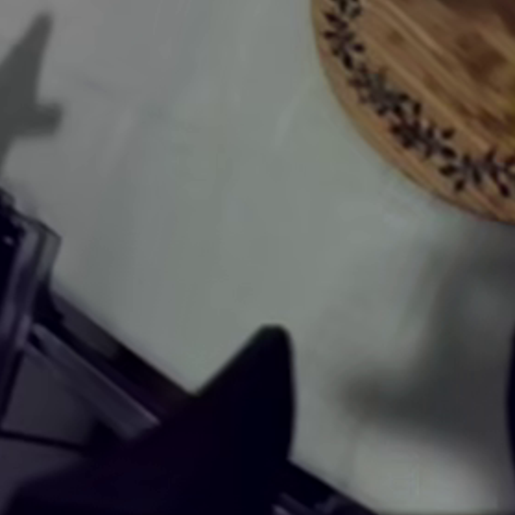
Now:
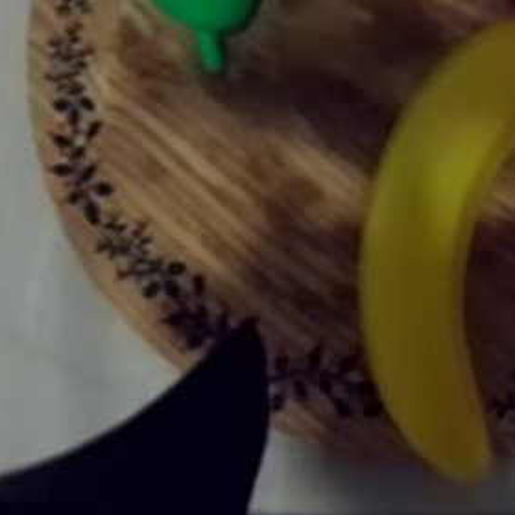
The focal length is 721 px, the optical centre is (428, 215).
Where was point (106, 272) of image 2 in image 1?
[352, 98]
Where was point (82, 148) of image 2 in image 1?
[346, 23]
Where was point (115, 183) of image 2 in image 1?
[367, 44]
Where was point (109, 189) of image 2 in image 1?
[362, 48]
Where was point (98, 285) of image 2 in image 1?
[345, 107]
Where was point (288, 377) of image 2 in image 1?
[470, 168]
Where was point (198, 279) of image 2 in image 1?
[416, 105]
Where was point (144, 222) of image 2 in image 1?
[385, 68]
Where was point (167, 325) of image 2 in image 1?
[390, 133]
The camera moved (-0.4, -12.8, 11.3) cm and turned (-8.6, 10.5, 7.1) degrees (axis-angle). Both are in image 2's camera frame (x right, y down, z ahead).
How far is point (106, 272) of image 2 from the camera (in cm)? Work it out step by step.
Match in image 1: (352, 98)
Lens distortion: too large to triangulate
Depth ≈ 23.8 cm
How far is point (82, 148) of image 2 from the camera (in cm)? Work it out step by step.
Match in image 1: (346, 23)
Lens distortion: too large to triangulate
Depth ≈ 23.9 cm
